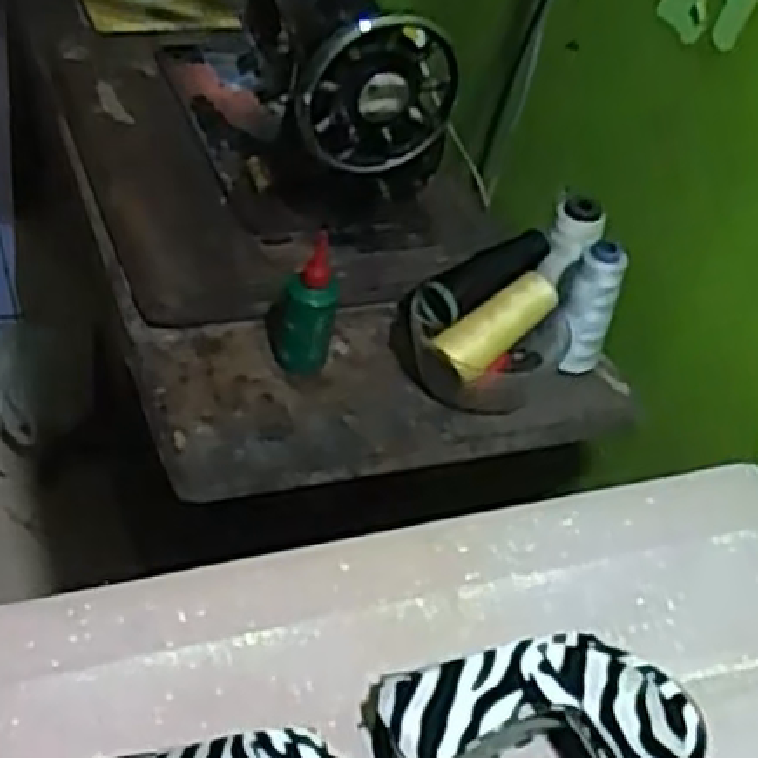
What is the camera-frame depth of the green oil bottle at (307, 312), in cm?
87.2
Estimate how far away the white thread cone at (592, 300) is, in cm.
88.2
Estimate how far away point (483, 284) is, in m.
0.872
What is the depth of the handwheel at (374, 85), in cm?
91.6
